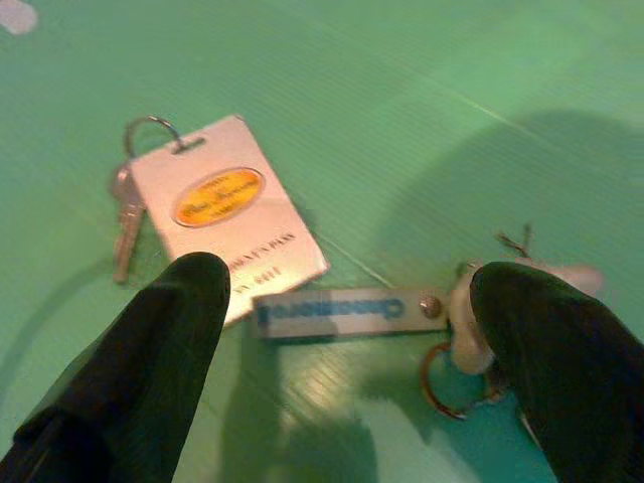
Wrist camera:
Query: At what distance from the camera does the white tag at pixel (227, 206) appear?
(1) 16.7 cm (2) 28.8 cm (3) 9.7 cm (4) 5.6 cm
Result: (1)
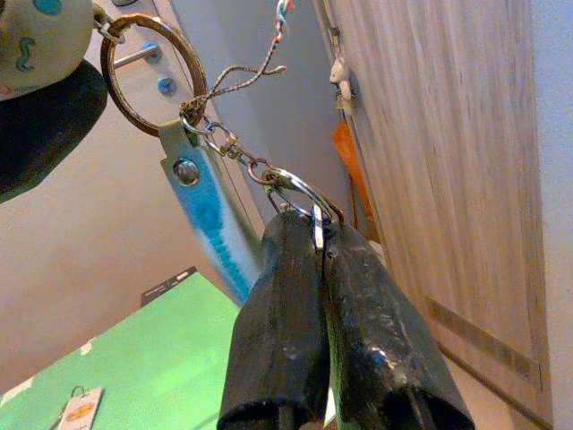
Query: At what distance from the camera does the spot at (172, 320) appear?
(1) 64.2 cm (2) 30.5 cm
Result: (1)
